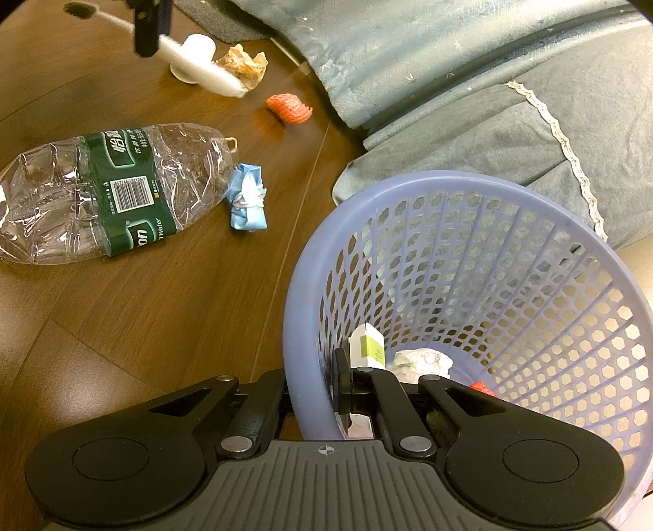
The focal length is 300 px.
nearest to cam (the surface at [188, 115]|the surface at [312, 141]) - The surface at [188, 115]
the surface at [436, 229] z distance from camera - 17.5 cm
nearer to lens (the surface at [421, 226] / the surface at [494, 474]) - The surface at [494, 474]
